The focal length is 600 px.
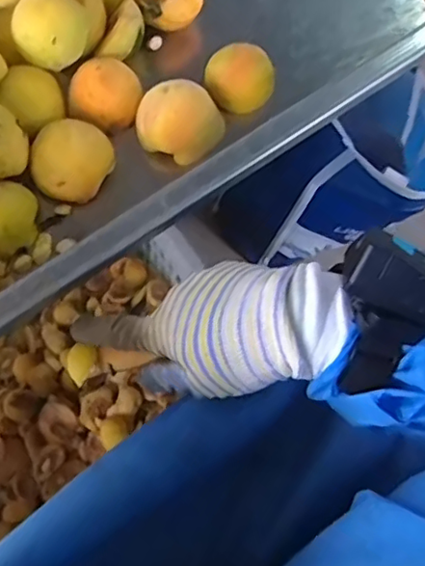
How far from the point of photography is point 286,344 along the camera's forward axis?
1.101 feet

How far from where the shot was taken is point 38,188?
459 mm

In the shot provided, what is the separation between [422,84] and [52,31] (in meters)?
0.372

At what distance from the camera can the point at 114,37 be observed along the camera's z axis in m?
0.478

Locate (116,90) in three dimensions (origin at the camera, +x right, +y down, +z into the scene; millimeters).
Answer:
(-78, -155, 471)

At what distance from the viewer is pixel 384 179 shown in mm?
590

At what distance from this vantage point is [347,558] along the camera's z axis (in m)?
0.292

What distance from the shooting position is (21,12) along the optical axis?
1.446ft

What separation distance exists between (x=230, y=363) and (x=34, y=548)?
0.164 meters

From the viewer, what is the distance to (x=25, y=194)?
0.452 meters

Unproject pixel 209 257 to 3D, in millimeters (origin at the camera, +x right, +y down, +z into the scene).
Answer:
(-6, -37, 868)

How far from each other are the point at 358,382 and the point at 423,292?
0.067 meters

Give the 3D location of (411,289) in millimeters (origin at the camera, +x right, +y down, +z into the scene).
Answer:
(98, 3, 302)

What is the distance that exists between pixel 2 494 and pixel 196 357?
362mm

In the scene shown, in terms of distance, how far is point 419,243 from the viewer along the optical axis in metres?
0.898

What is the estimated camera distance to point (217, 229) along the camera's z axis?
33.98 inches
